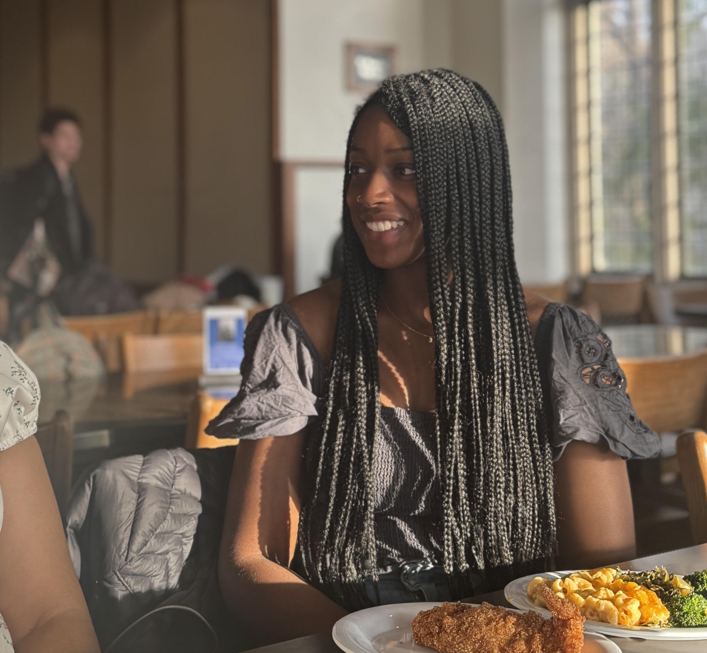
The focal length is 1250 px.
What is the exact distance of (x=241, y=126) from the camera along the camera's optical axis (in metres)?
8.49

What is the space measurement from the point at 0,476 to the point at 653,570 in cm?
75

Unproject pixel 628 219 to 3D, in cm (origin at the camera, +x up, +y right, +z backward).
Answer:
(72, 187, -863)

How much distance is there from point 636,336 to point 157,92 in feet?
19.3

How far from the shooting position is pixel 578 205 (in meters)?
8.91

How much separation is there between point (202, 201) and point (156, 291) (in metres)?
2.60

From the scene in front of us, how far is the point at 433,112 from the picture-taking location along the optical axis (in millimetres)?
1810

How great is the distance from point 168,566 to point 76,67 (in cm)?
897

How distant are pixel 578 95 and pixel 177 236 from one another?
3.00 metres

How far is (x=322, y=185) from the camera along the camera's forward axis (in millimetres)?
8361

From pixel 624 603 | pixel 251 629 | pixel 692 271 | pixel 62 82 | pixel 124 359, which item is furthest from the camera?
pixel 62 82

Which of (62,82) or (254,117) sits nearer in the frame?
(254,117)

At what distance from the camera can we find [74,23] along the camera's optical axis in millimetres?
10085

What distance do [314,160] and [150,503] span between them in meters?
6.76

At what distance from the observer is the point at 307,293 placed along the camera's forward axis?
1895mm

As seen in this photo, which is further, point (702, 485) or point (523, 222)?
point (523, 222)

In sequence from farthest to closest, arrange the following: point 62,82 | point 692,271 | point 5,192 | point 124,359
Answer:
point 62,82 → point 692,271 → point 5,192 → point 124,359

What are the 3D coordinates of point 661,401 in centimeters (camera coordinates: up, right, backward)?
(-17, 70, -286)

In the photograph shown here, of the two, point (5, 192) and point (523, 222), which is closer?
point (5, 192)

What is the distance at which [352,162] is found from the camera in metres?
1.86

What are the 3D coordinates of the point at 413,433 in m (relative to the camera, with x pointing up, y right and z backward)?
(-0.15, 0.09, -1.77)

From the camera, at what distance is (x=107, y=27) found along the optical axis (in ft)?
31.9

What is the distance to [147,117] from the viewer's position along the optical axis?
9364 mm
